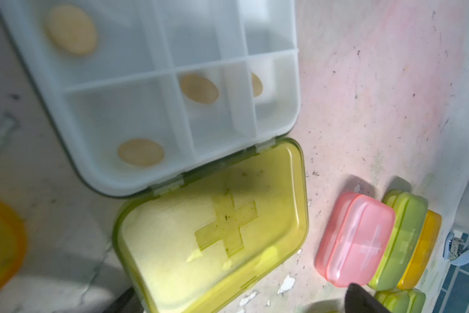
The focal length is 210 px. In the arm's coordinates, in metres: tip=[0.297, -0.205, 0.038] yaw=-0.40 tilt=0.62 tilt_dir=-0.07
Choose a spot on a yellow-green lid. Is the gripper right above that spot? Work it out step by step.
Yellow-green lid: at (201, 237)
Going straight down, the gripper lands at: (218, 256)
Error right in the picture ≈ -0.009 m
Error up in the picture ≈ 0.014 m
Picture right, in the arm's axes = (cos(yaw), sin(yaw)) = (cos(-0.40), sin(-0.40)) = (0.921, -0.389)
Picture up, in the arm's axes = (-sin(yaw), cos(yaw)) = (0.389, 0.921)
Move = error right · picture right + error up · picture up = -0.009 · (0.921, -0.389) + 0.014 · (0.389, 0.921) = (-0.003, 0.016) m
Target = tip + move = (0.297, -0.205) + (-0.003, 0.016) = (0.294, -0.189) m
Length of the move = √((-0.003)² + 0.016²) = 0.016 m
Lined up (within 0.02 m)? 0.016 < 0.02, so yes
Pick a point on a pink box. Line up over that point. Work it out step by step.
Pink box: at (359, 227)
Going straight down, the gripper lands at: (218, 256)
Error right in the picture ≈ 0.107 m
Error up in the picture ≈ -0.009 m, after correcting for the viewing angle (in raw pixels, the point is above the landing spot)
Picture right, in the arm's axes = (cos(yaw), sin(yaw)) = (cos(-0.40), sin(-0.40)) = (0.921, -0.389)
Picture up, in the arm's axes = (-sin(yaw), cos(yaw)) = (0.389, 0.921)
Move = error right · picture right + error up · picture up = 0.107 · (0.921, -0.389) + (-0.009) · (0.389, 0.921) = (0.095, -0.050) m
Target = tip + move = (0.297, -0.205) + (0.095, -0.050) = (0.392, -0.255) m
Length of the move = √(0.095² + (-0.050)²) = 0.107 m
Lined up before moving (within 0.02 m)? 0.107 ≥ 0.02, so no
